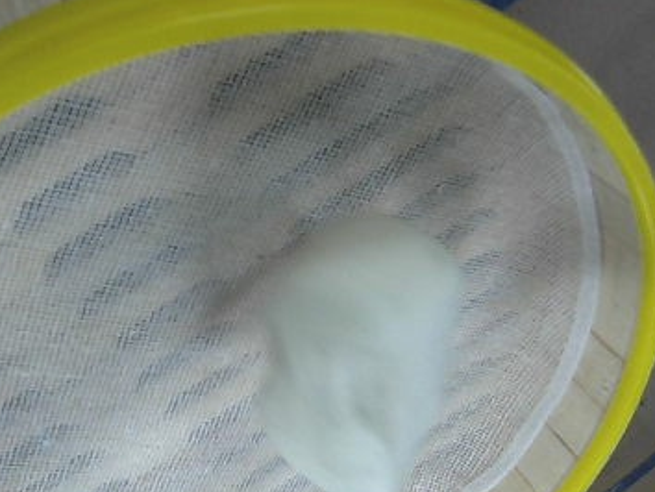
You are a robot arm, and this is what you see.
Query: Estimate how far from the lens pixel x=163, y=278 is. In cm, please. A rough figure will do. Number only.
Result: 20
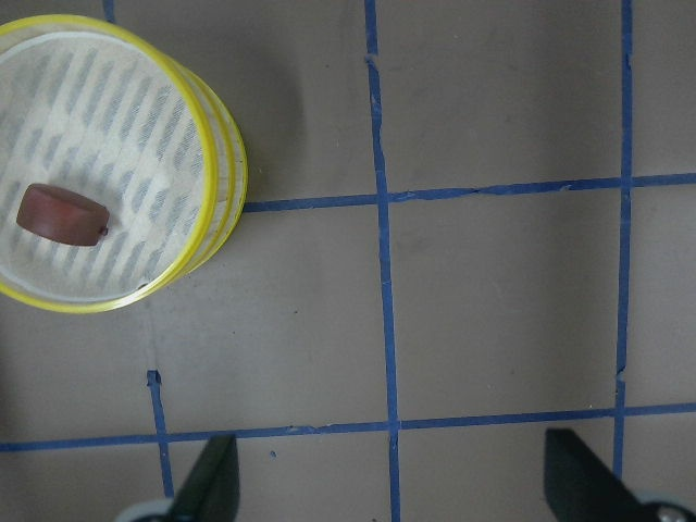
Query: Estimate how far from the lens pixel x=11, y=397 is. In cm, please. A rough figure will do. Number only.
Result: 53
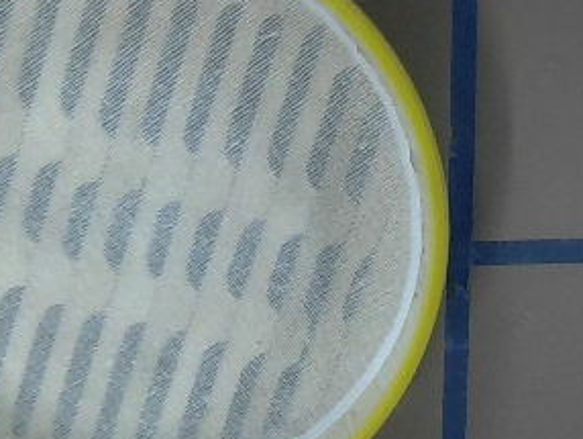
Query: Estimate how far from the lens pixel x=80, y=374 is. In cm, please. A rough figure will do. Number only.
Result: 36
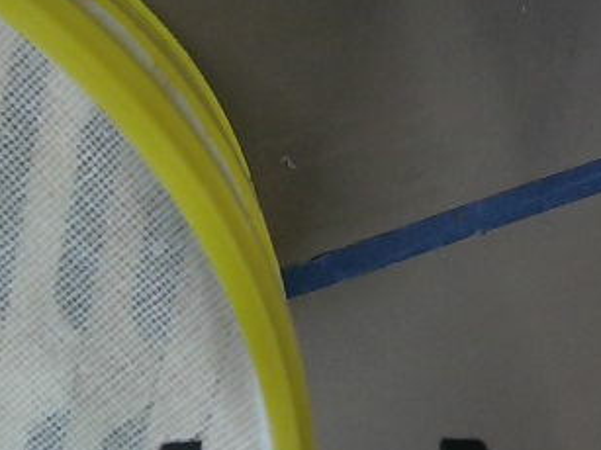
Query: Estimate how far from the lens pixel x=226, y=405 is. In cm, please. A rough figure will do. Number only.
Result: 21
